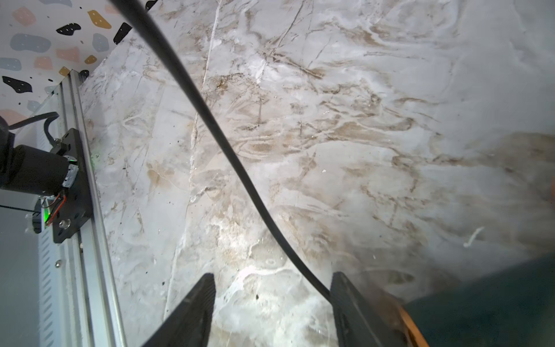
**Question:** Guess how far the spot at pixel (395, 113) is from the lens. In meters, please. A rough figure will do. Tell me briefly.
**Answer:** 0.17 meters or so.

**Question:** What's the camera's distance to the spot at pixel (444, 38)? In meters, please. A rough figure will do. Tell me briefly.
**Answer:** Depth: 0.18 meters.

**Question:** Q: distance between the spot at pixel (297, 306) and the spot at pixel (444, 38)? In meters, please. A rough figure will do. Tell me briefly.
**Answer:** The distance is about 0.26 meters.

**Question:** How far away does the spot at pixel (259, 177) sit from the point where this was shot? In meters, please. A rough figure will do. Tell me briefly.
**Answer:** The camera is 0.20 meters from the spot at pixel (259, 177).

